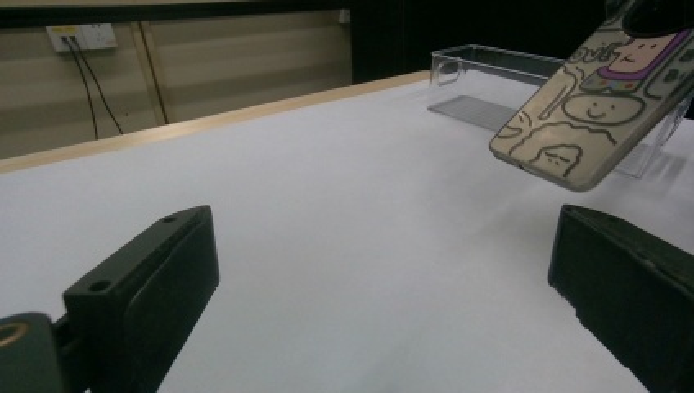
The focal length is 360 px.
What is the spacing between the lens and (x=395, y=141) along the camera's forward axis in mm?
391

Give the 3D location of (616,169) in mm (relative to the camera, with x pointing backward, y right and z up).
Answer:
(-343, 264, 26)

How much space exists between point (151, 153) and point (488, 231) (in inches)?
12.73

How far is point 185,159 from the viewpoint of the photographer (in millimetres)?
344

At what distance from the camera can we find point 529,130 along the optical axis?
229 millimetres

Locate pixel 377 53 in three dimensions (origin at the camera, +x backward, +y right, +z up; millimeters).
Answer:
(-1426, 127, 575)

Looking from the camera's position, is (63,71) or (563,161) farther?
(63,71)

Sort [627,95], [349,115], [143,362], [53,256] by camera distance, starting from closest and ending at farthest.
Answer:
[143,362], [627,95], [53,256], [349,115]

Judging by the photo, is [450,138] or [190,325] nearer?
[190,325]

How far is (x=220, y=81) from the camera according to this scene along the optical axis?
1477 millimetres

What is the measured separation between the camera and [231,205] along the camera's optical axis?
0.282 meters

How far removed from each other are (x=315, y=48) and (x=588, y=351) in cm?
174.2

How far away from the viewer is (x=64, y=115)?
3.833 ft

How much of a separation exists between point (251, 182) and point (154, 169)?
9.7 centimetres

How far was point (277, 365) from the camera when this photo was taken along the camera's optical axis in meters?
0.171

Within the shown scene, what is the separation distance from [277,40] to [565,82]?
60.35 inches

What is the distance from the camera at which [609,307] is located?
0.242ft

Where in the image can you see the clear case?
[491,77]
